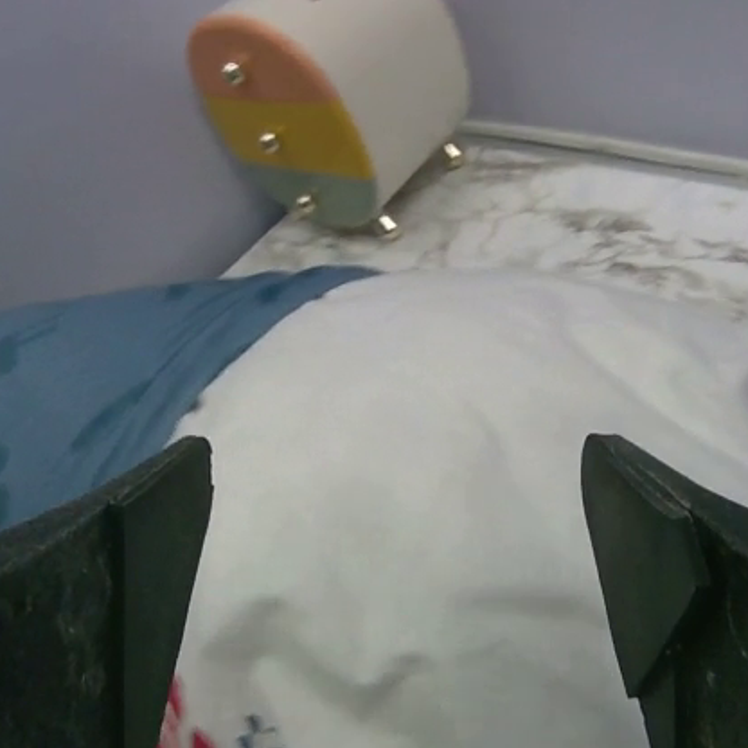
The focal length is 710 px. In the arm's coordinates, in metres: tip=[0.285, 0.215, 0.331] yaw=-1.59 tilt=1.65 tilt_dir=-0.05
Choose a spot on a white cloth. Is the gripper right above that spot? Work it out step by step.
White cloth: pixel (396, 606)
Spot straight below the gripper: (496, 605)
Error right in the picture ≈ -0.027 m
Error up in the picture ≈ -0.001 m
Picture right, in the arm's axes = (cos(yaw), sin(yaw)) = (cos(-1.59), sin(-1.59)) = (-0.019, -1.000)
Picture up, in the arm's axes = (-sin(yaw), cos(yaw)) = (1.000, -0.019)
Move = error right × picture right + error up × picture up = -0.027 × (-0.019, -1.000) + (-0.001) × (1.000, -0.019) = (0.000, 0.027) m
Target = tip + move = (0.285, 0.215) + (0.000, 0.027) = (0.285, 0.242) m
Length of the move = √(0.000² + 0.027²) = 0.027 m
Lined up (within 0.02 m)? 0.027 ≥ 0.02, so no
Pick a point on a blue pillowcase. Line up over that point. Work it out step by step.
Blue pillowcase: pixel (33, 409)
Spot straight below the gripper: (496, 605)
Error right in the picture ≈ -0.217 m
Error up in the picture ≈ 0.133 m
Picture right, in the arm's axes = (cos(yaw), sin(yaw)) = (cos(-1.59), sin(-1.59)) = (-0.019, -1.000)
Picture up, in the arm's axes = (-sin(yaw), cos(yaw)) = (1.000, -0.019)
Move = error right × picture right + error up × picture up = -0.217 × (-0.019, -1.000) + 0.133 × (1.000, -0.019) = (0.137, 0.214) m
Target = tip + move = (0.285, 0.215) + (0.137, 0.214) = (0.422, 0.429) m
Length of the move = √(0.137² + 0.214²) = 0.254 m
Lined up to begin with (within 0.02 m)? 0.254 ≥ 0.02, so no
